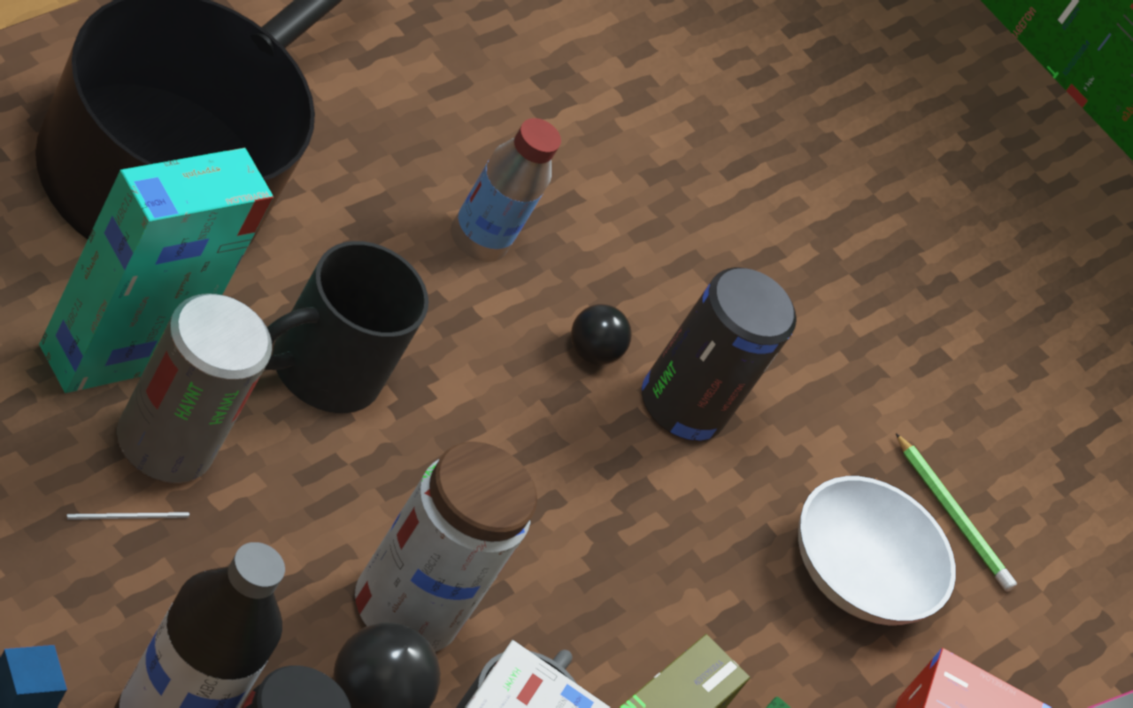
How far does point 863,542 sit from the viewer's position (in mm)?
2403

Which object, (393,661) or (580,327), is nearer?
(393,661)

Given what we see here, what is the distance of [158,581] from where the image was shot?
2.145 m

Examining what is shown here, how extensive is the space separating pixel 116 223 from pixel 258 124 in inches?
11.34

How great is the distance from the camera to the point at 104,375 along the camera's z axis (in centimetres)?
221.3

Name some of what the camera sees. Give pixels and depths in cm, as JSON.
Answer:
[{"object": "can", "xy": [719, 353], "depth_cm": 232.9}, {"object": "pot", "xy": [174, 97], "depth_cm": 239.9}]

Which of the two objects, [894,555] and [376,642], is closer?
[376,642]

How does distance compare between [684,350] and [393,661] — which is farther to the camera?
[684,350]

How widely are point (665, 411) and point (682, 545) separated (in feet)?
0.335

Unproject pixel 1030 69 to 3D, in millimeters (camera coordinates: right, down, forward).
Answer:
(381, -234, 2809)

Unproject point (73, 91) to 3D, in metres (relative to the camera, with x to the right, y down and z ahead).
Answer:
(-0.323, -0.172, 2.245)

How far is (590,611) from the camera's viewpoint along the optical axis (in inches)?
89.42

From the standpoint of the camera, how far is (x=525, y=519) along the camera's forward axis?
82.79 inches

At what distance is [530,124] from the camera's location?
7.749 feet

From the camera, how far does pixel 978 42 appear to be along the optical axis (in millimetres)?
2804

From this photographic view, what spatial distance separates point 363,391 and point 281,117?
214 millimetres

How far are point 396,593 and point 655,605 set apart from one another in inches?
8.79

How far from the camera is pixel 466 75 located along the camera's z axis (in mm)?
2537
